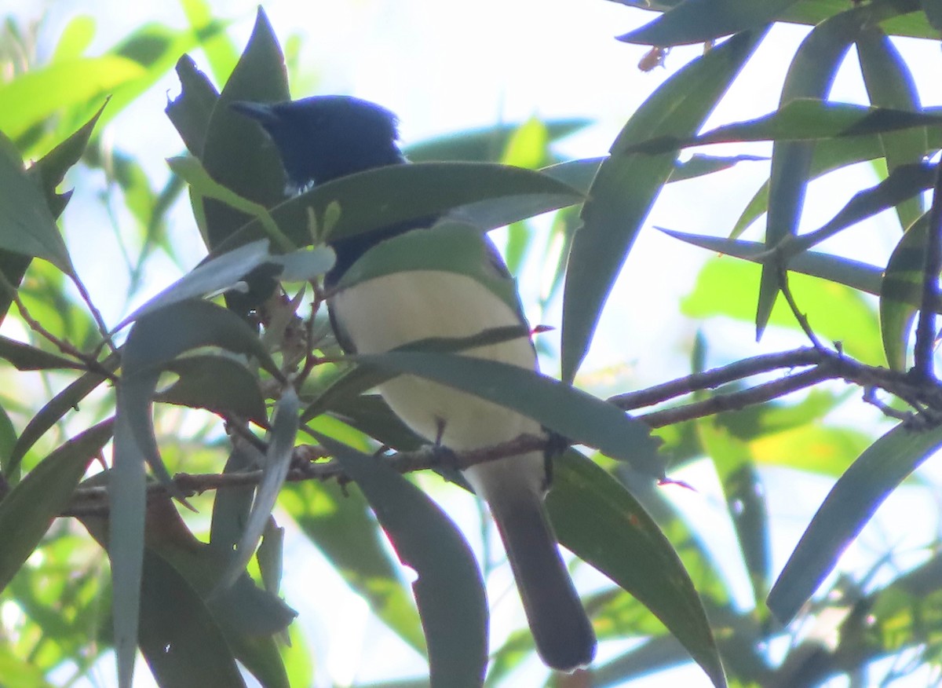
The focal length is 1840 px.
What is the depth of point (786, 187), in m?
0.44
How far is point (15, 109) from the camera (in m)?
0.62
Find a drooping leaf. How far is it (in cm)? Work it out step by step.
Pixel: (406, 199)
Edges: (213, 253), (578, 193)
Size in the image = √((578 - 213)² + (253 - 193)²) = 370 px
True size ≈ 8.1 cm
Depth = focal length · true size / size in the image = 1840 · 8.1 / 370 = 40.3 cm
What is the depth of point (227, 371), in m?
0.40
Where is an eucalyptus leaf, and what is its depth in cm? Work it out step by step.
Pixel: (635, 188)
Edges: (561, 374), (745, 32)
Size in the image = √((745 - 561)² + (374 - 32)²) = 388 px
True size ≈ 9.2 cm
Depth = focal length · true size / size in the image = 1840 · 9.2 / 388 = 43.6 cm
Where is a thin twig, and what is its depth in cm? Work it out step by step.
Pixel: (716, 377)
Edges: (611, 401), (818, 353)
Size in the image = √((818 - 611)² + (401 - 353)²) = 212 px
True size ≈ 4.9 cm
Depth = focal length · true size / size in the image = 1840 · 4.9 / 212 = 42.5 cm
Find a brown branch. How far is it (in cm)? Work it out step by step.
Pixel: (309, 472)
Edges: (60, 514), (554, 442)
Size in the image = √((554 - 60)² + (514 - 442)²) = 499 px
True size ≈ 12.3 cm
Depth = focal length · true size / size in the image = 1840 · 12.3 / 499 = 45.4 cm
